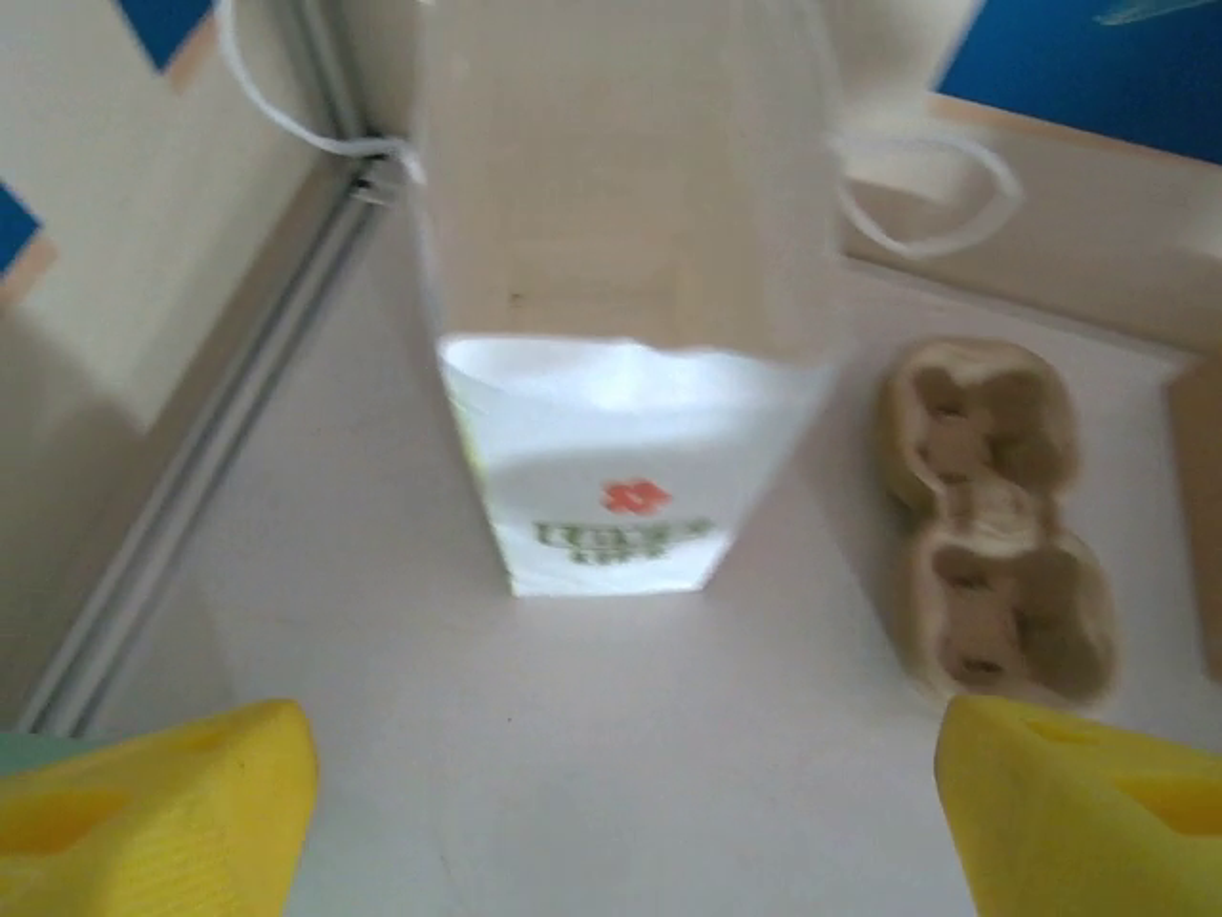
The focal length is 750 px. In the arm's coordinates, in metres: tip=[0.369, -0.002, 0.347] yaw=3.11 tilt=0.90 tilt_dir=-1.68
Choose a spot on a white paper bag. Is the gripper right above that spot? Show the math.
White paper bag: at (619, 383)
Spot straight below the gripper: (564, 798)
Error right in the image ≈ 0.007 m
Error up in the image ≈ 0.096 m
Image right, in the arm's axes = (cos(yaw), sin(yaw)) = (cos(3.11), sin(3.11)) = (-1.000, 0.032)
Image up, in the arm's axes = (-sin(yaw), cos(yaw)) = (-0.032, -1.000)
Move = error right × image right + error up × image up = 0.007 × (-1.000, 0.032) + 0.096 × (-0.032, -1.000) = (-0.010, -0.096) m
Target = tip + move = (0.369, -0.002) + (-0.010, -0.096) = (0.359, -0.098) m
Distance to move = √((-0.010)² + (-0.096)²) = 0.097 m
Lined up (within 0.02 m)? 0.097 ≥ 0.02, so no
